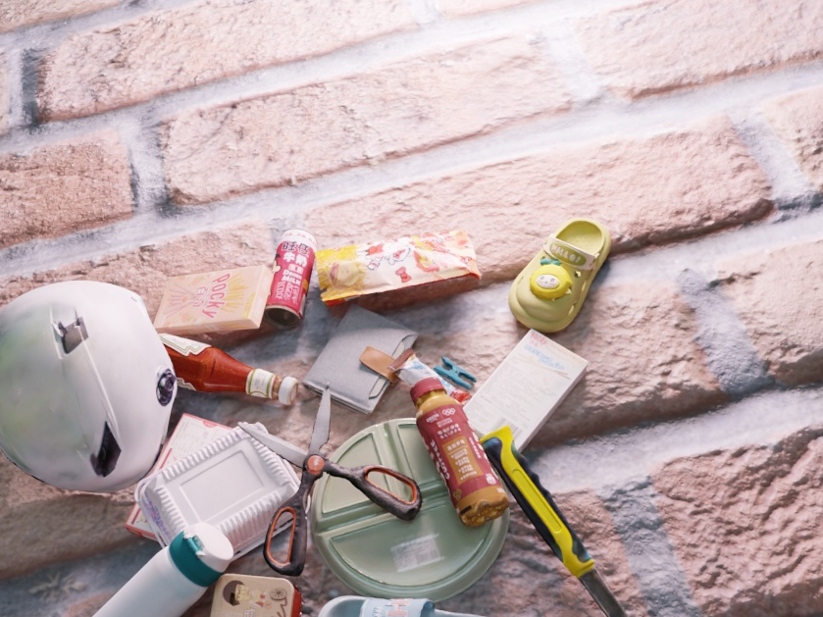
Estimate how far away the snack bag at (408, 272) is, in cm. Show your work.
Edges: (318, 279), (475, 250)
Physical size: about 20.8 cm
Size in pixels = sqrt((475 - 318)^2 + (279 - 250)^2) = 160 px
Focal length: about 900 px
Depth = focal length * physical size / size in pixels = 900 * 20.8 / 160 = 117.0 cm
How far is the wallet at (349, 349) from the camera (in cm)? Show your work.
Edges: (385, 317), (334, 401)
Physical size: about 12.3 cm
Size in pixels = sqrt((385 - 334)^2 + (401 - 317)^2) = 98 px
Depth = focal length * physical size / size in pixels = 900 * 12.3 / 98 = 113.0 cm
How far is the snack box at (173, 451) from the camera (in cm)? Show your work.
Edges: (208, 420), (131, 532)
Physical size: about 16.3 cm
Size in pixels = sqrt((208 - 131)^2 + (532 - 420)^2) = 136 px
Depth = focal length * physical size / size in pixels = 900 * 16.3 / 136 = 107.9 cm
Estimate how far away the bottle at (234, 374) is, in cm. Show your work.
Edges: (162, 344), (298, 381)
Physical size: about 17.7 cm
Size in pixels = sqrt((298 - 162)^2 + (381 - 344)^2) = 141 px
Depth = focal length * physical size / size in pixels = 900 * 17.7 / 141 = 113.0 cm
